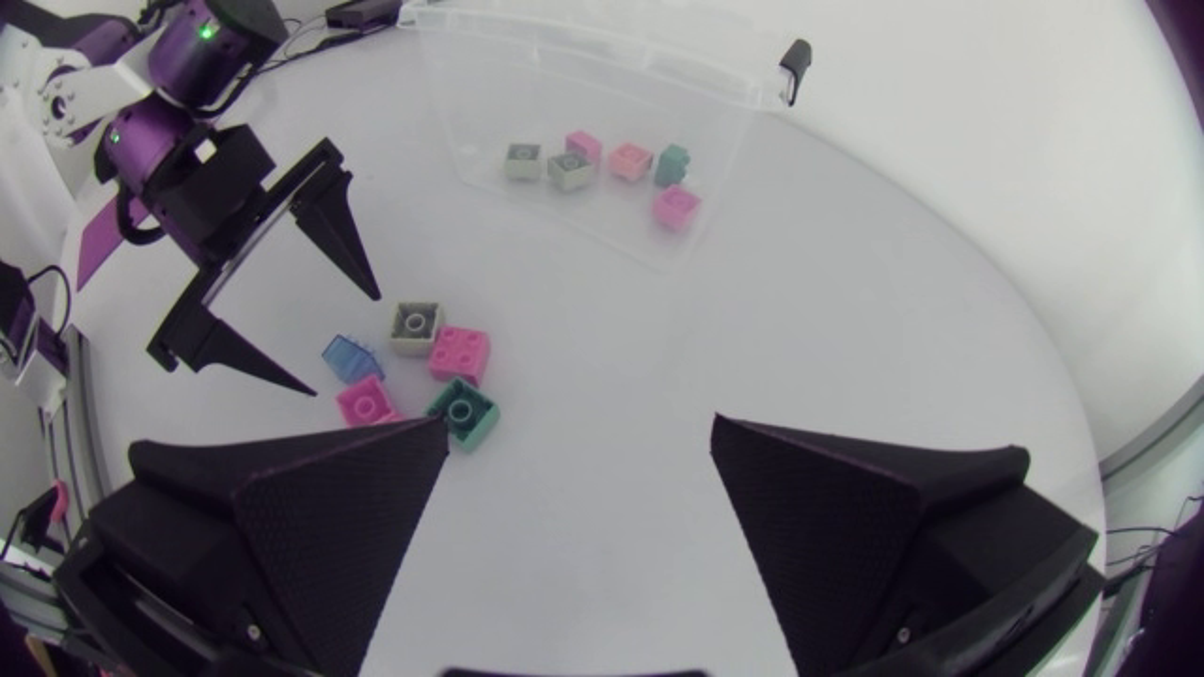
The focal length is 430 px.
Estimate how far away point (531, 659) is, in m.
0.172
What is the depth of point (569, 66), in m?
0.220
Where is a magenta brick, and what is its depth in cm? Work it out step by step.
Location: (461, 345)
Opposite edges: (432, 351), (488, 360)
Size in pixels = √((488 − 432)² + (360 − 351)²) = 57 px
Physical size ≈ 3.6 cm
Distance from the camera = focal length × physical size ÷ size in pixels = 430 × 3.6 ÷ 57 = 27.2 cm
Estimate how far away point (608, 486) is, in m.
0.234
